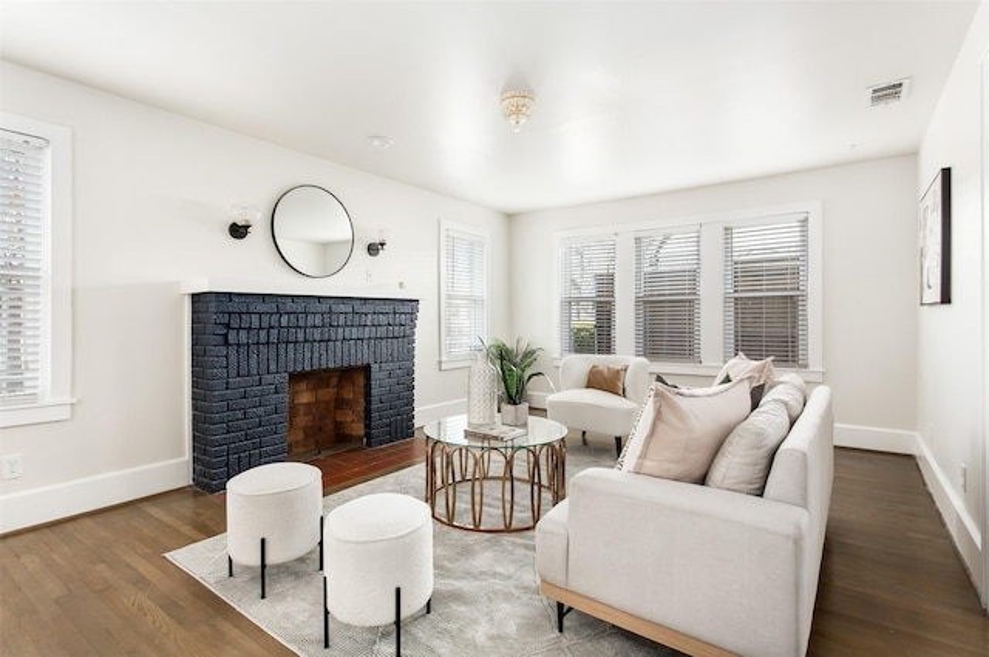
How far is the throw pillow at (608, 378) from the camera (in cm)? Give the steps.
Endpoints: (586, 380), (624, 380)
Real size ≈ 33.6 cm
Size in the image = 624 - 586 = 38 px
Focal length ≈ 510 px
Depth = focal length * real size / size in the image = 510 * 33.6 / 38 = 450.9 cm
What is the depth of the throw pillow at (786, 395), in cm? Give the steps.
Endpoints: (805, 384), (789, 419)
Real size ≈ 16.8 cm
Size in the image = sqrt((805 - 789)^2 + (419 - 384)^2) = 38 px
Depth = focal length * real size / size in the image = 510 * 16.8 / 38 = 225.5 cm
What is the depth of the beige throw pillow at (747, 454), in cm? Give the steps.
Endpoints: (770, 402), (731, 491)
Real size ≈ 30.7 cm
Size in the image = sqrt((770 - 731)^2 + (491 - 402)^2) = 97 px
Depth = focal length * real size / size in the image = 510 * 30.7 / 97 = 161.4 cm
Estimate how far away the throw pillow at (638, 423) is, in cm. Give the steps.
Endpoints: (658, 383), (620, 470)
Real size ≈ 34.1 cm
Size in the image = sqrt((658 - 620)^2 + (470 - 383)^2) = 95 px
Depth = focal length * real size / size in the image = 510 * 34.1 / 95 = 183.1 cm
